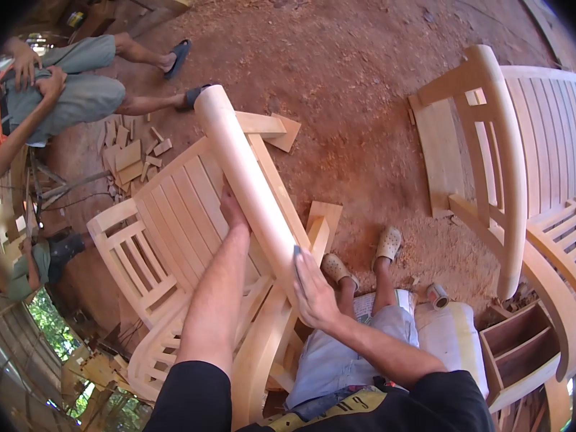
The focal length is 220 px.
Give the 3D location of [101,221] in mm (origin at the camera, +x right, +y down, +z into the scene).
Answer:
(-800, 8, 698)

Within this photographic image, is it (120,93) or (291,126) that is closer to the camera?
(120,93)

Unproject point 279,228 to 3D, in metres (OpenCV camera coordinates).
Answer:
(-0.017, 0.024, 0.446)

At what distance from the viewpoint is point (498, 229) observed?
0.49 metres

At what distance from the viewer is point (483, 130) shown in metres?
0.42

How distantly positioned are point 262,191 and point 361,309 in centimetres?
93.1

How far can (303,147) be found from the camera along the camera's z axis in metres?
1.03

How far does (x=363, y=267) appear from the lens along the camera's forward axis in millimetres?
1171

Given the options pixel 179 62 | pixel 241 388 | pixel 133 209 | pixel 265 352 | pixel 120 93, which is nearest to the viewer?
pixel 241 388

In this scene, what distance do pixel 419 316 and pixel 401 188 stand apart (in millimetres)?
768

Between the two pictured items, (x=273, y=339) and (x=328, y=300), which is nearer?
(x=328, y=300)

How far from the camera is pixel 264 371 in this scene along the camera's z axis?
40.3 cm

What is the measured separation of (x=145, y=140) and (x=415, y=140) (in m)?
1.60

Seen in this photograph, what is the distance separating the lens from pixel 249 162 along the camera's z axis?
0.42 m

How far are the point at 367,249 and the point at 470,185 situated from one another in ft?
2.22

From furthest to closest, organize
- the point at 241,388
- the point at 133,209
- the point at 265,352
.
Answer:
the point at 133,209 → the point at 265,352 → the point at 241,388

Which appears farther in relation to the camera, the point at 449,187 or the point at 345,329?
the point at 449,187

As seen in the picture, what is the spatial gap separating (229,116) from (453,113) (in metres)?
1.02

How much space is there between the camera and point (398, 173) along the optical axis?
0.95 metres

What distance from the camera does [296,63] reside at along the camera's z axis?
0.88m

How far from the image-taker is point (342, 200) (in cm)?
106.3

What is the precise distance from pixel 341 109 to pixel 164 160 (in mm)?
1124

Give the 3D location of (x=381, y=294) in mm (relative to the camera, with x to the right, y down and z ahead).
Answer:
(412, 341, 873)
